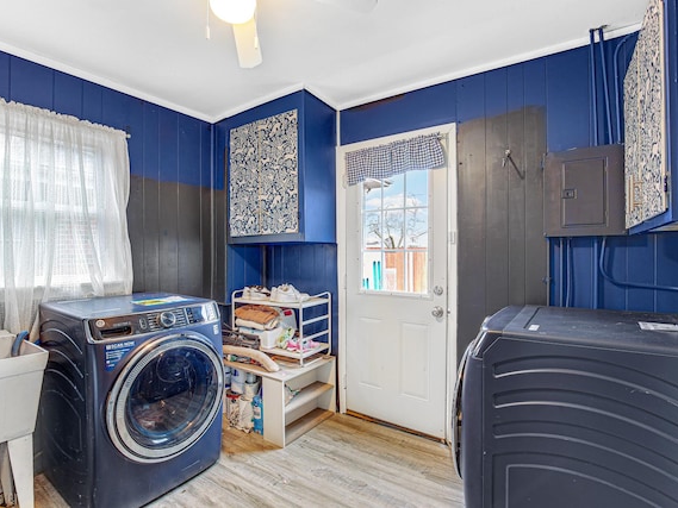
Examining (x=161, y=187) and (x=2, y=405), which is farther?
(x=161, y=187)

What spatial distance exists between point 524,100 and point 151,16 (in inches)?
79.3

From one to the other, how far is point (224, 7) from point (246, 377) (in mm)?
2164

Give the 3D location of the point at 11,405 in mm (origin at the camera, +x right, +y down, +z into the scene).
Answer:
(-1469, 678, 1578)

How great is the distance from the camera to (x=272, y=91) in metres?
2.50

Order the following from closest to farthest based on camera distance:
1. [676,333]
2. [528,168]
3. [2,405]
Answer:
[676,333]
[2,405]
[528,168]

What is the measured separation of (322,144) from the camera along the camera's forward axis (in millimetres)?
2586

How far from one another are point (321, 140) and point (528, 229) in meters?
1.50

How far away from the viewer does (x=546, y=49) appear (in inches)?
76.8

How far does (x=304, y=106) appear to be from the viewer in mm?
2414

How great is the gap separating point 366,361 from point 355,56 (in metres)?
2.03

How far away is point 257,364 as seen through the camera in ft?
8.10

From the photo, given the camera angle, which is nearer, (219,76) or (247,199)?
(219,76)

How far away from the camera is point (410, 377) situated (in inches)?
95.3

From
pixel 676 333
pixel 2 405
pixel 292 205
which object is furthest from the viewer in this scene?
pixel 292 205

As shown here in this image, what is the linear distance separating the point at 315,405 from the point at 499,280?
5.52ft

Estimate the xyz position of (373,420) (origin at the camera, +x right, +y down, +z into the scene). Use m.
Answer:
(0.25, 1.22, 2.57)

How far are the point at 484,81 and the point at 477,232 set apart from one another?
932 mm

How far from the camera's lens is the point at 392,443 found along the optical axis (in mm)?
2289

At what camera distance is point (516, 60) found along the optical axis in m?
2.04

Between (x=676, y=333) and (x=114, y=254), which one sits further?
(x=114, y=254)

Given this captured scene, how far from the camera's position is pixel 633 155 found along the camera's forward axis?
5.02ft

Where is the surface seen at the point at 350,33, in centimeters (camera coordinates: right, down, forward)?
(6, -115, 183)
